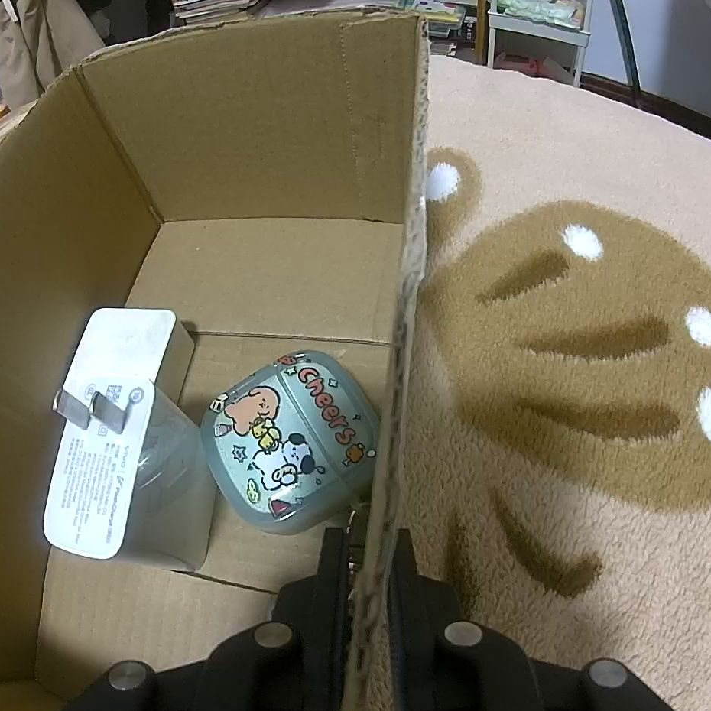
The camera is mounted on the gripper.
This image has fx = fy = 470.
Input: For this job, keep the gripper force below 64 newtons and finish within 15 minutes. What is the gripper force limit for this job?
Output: The gripper force must stay below 64 newtons.
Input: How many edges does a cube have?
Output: A cube has 12 edges.
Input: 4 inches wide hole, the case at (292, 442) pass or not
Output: yes
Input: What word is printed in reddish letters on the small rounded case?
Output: The word "Cheers" is printed on it.
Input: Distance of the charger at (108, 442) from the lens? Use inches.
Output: 4.5 inches
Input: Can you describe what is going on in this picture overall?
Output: An open cardboard box holds a white charger and a small rounded blue-green case. A black gripper reaches in at the bottom, with its jaws on either side of one wall of the box. Beside the box is a fuzzy beige and brown surface, and there are shelves and clutter in the background.
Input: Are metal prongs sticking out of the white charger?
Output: Yes, two metal prongs stick out of it.
